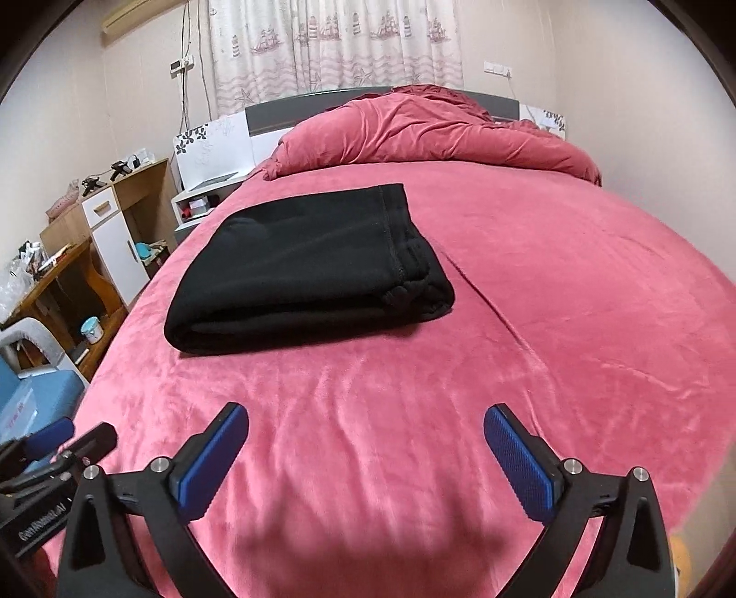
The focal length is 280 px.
Q: What is the direct line distance between the spot at (560, 151) and the bunched pink duvet seen at (428, 134)? (Unit: mm) Roughly is fine. Number only.
A: 692
Q: Based on this photo, what's the distance between the spot at (576, 198) and the grey headboard seen at (318, 104)? (Unit: mm) Roughly is fine. Number only.
A: 1512
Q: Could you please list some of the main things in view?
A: Bed, folded black cloth, bedding, curtains, desk, chair, gripper
Q: Let me know the depth of the grey headboard seen at (318, 104). (Unit: mm) Roughly is fine. Number only.
A: 1348
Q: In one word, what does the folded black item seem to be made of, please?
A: Fabric
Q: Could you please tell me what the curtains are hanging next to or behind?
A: The curtains hang behind the headboard of the bed.
